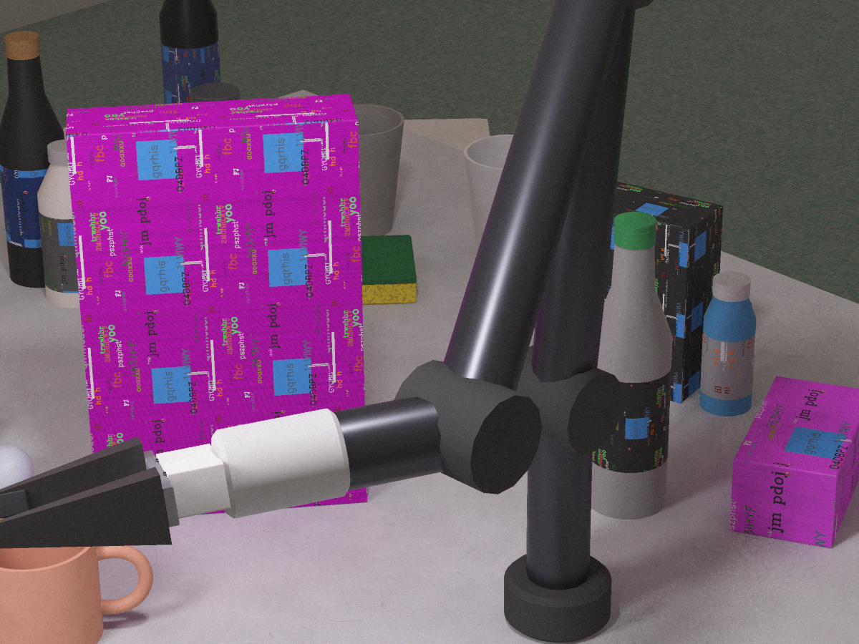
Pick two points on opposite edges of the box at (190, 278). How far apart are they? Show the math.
Physical size ≈ 20.3 cm
Edge pixels: (78, 285), (361, 269)
Apparent size = sqrt((361 - 78)^2 + (285 - 269)^2) = 283 px
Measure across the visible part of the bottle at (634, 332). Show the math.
Physical size ≈ 23.6 cm
Edge pixels: (627, 519), (640, 212)
Apparent size = sqrt((640 - 627)^2 + (519 - 212)^2) = 307 px
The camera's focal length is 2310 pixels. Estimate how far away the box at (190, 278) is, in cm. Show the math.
Distance = focal length * physical size / apparent size = 2310 * 20.3 / 283 = 165.7 cm
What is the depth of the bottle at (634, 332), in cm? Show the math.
Distance = focal length * physical size / apparent size = 2310 * 23.6 / 307 = 177.6 cm
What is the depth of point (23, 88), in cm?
204.1
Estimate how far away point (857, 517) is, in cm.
172.5
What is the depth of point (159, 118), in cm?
162.3
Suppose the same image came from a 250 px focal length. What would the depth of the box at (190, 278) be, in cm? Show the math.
Distance = focal length * physical size / apparent size = 250 * 20.3 / 283 = 17.9 cm
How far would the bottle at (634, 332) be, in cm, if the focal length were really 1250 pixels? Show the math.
Distance = focal length * physical size / apparent size = 1250 * 23.6 / 307 = 96.1 cm
